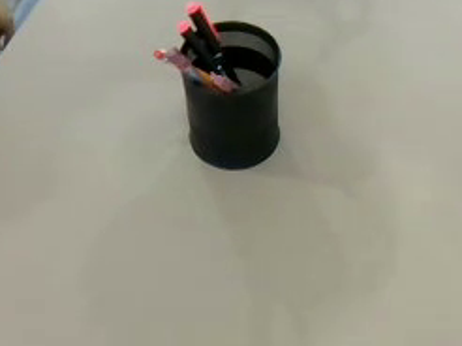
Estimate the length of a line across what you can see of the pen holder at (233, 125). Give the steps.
Actual size: about 12.7 cm
Edges: (229, 168), (233, 21)
Size in pixels = sqrt((233 - 229)^2 + (168 - 21)^2) = 147 px
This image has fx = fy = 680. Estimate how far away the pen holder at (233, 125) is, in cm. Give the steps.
Distance from the camera = focal length * actual size / size in pixels = 680 * 12.7 / 147 = 58.7 cm
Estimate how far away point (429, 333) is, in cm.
49.6
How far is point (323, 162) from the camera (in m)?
0.58
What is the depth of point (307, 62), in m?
0.64
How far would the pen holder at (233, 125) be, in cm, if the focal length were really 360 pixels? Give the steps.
Distance from the camera = focal length * actual size / size in pixels = 360 * 12.7 / 147 = 31.1 cm
